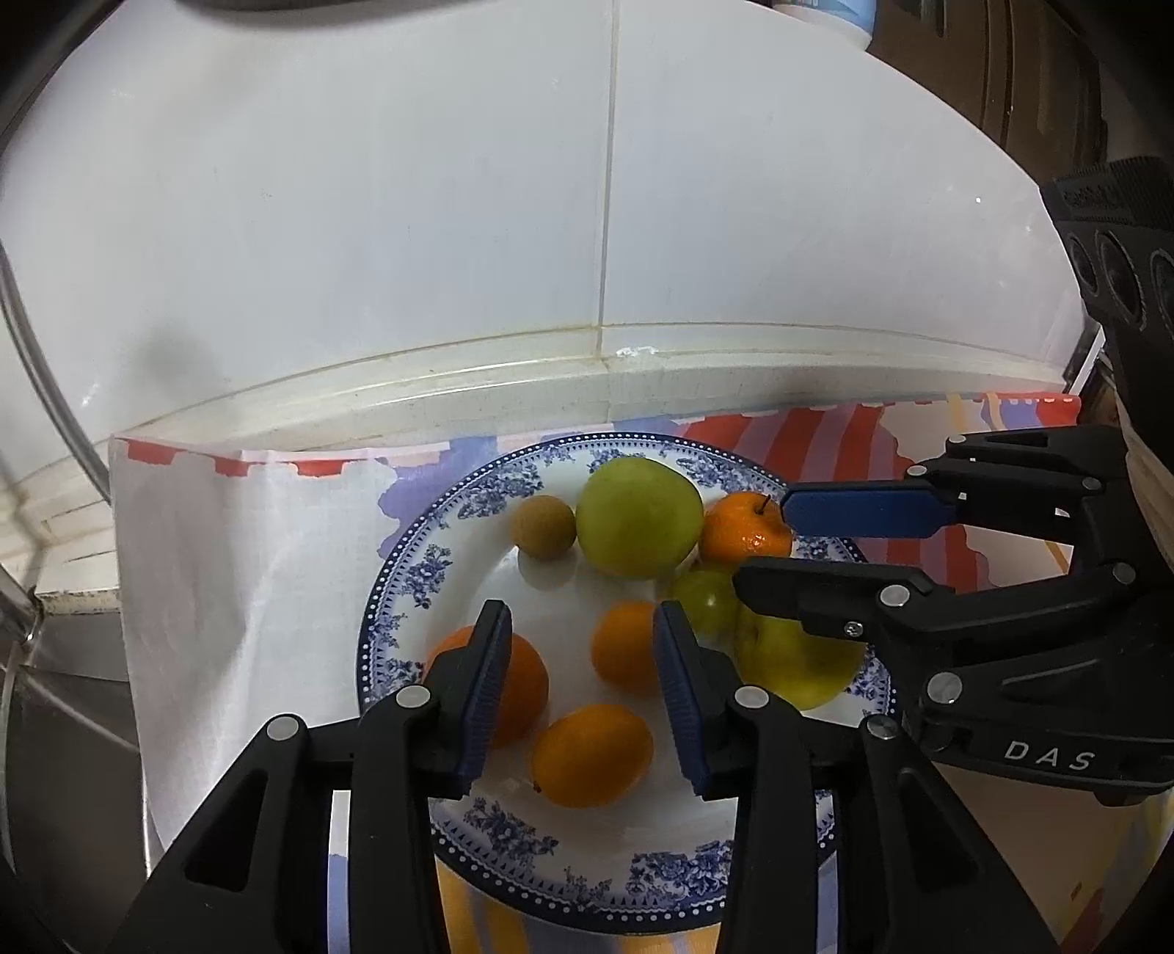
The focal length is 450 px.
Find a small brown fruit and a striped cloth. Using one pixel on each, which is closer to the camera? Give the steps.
Small brown fruit: pixel (543, 527), depth: about 18.0 cm
Striped cloth: pixel (221, 558), depth: about 15.7 cm
Comparison: 15.7 < 18.0
Closer: striped cloth
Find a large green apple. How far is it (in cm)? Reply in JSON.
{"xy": [636, 517], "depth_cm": 15.8}
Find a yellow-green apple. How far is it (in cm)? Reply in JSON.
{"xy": [795, 660], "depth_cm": 12.3}
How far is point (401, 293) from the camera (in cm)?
17.9
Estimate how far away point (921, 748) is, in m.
0.05
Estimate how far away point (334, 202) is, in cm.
13.7
